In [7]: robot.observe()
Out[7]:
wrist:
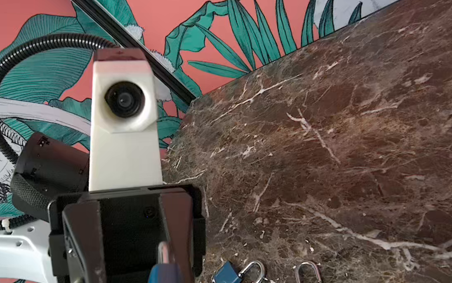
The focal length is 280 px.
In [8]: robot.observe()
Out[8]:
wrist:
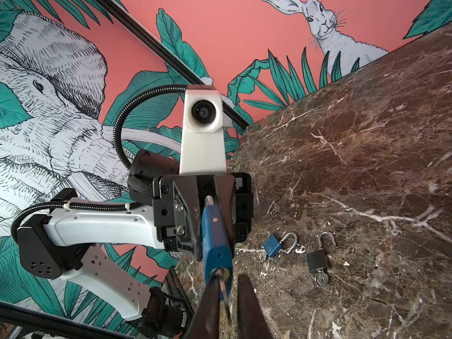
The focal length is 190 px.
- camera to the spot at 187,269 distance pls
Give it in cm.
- Judging by eye, the spot at 187,269 is 68.1 centimeters from the camera.
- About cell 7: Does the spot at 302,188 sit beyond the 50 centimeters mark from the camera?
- no
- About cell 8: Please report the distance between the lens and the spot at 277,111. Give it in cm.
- The spot at 277,111 is at a depth of 77.1 centimeters.
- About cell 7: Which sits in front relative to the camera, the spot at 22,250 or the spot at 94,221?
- The spot at 22,250 and the spot at 94,221 differ in depth, and the closer of them is the spot at 94,221.
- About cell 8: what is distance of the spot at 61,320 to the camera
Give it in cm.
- Judging by eye, the spot at 61,320 is 62.8 centimeters from the camera.
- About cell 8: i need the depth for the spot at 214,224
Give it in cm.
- The estimated depth of the spot at 214,224 from the camera is 10.4 centimeters.
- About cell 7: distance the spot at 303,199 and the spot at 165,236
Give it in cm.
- distance from the spot at 303,199 to the spot at 165,236 is roughly 30.0 centimeters
